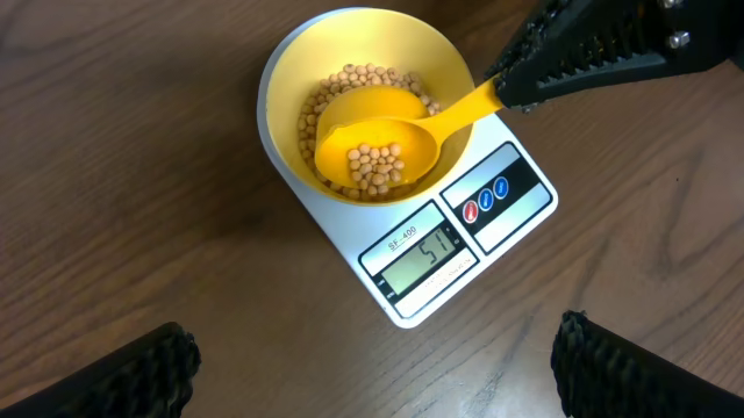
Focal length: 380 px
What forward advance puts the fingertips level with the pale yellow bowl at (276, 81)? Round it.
16 cm
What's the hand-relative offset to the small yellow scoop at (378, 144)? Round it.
right: 0 cm; up: 2 cm; forward: 12 cm
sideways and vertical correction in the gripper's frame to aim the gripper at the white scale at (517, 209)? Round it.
right: 10 cm; down: 5 cm
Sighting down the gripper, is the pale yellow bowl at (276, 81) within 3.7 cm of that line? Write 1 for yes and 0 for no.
0
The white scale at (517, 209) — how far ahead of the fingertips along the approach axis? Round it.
17 cm
